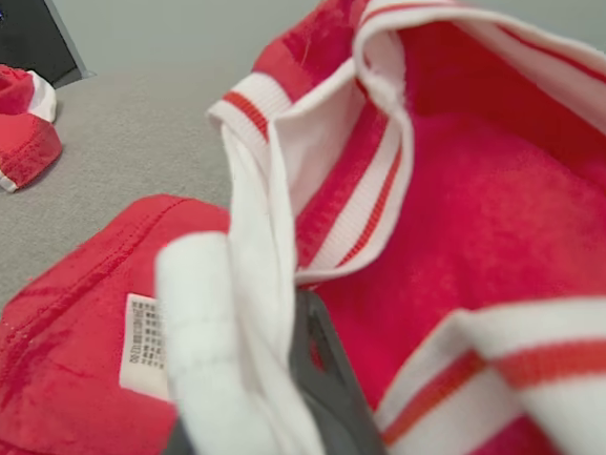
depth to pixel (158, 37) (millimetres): 856
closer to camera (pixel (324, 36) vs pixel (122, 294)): pixel (324, 36)
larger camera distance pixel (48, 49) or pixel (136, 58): pixel (48, 49)
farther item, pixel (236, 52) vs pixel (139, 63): pixel (139, 63)
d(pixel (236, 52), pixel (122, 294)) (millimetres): 671
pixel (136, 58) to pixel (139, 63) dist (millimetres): 10
